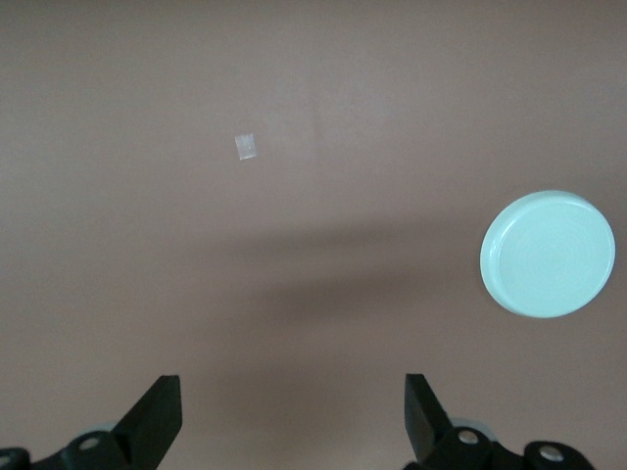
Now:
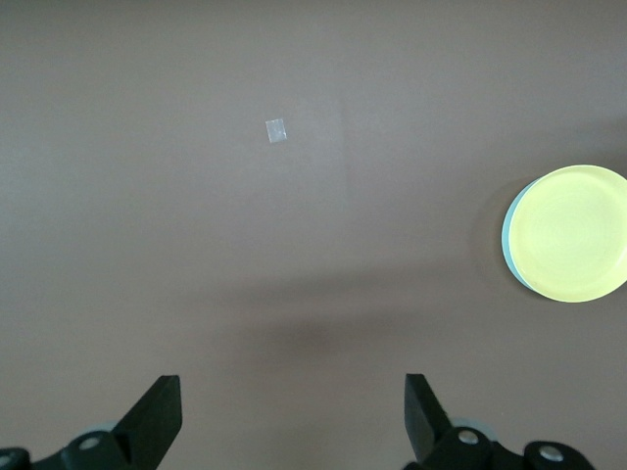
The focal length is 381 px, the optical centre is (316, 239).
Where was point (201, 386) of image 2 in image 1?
hidden
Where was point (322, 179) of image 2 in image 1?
[295, 197]
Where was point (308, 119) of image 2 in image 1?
[279, 135]
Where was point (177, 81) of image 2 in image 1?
[141, 93]
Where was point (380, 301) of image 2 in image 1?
[354, 319]
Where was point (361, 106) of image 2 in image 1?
[336, 121]
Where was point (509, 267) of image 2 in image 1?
[486, 287]
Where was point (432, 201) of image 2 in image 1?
[408, 220]
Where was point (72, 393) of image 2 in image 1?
[47, 407]
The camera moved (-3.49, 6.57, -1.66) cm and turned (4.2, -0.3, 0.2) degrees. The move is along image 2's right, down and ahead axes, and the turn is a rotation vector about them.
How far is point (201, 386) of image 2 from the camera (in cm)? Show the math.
In image 1: hidden, so can't triangulate
Depth ≈ 57.2 cm
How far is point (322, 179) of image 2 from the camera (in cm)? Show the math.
In image 1: (295, 197)
Lens distortion: small
With the camera's turn undone = (295, 197) rotated by (-4.2, 0.3, -0.2) degrees = (297, 225)
Parallax in y = 225 − 179 = 46 px
Pixels from centre = 225 − 239 = -14 px
Depth = (focal length × move down − pixels from centre × move ahead) / parallax = (381 × 6.57 − (-14) × (-1.66)) / 46 = (2503.17 − 23.24) / 46 = 2479.93 / 46 = 53.9 cm
